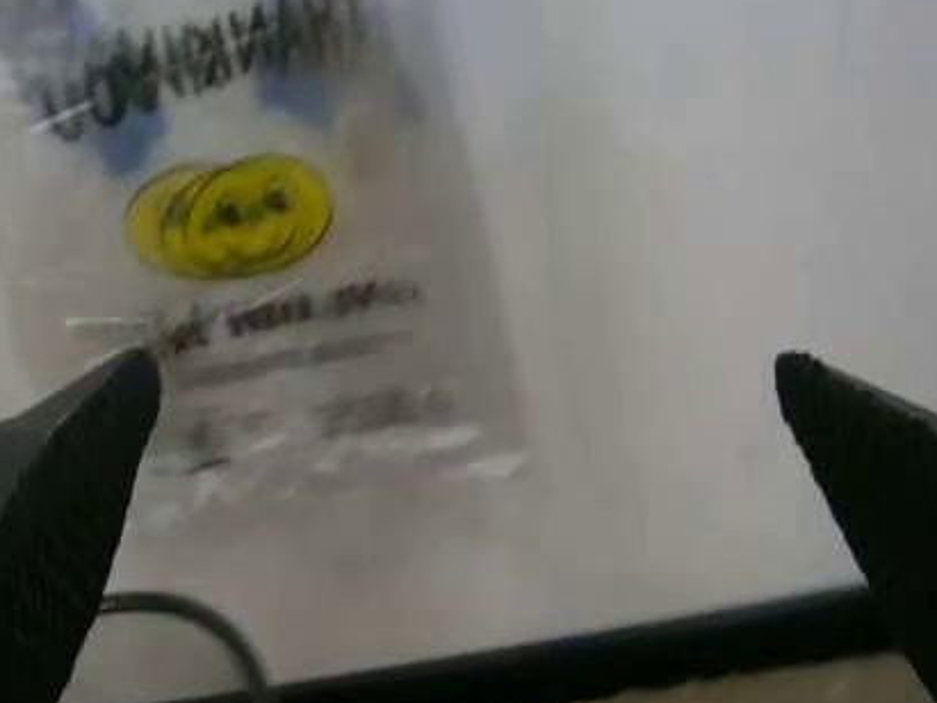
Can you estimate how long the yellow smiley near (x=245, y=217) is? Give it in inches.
Approx. 5.7in
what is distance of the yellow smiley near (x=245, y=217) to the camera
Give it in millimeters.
Approx. 512mm
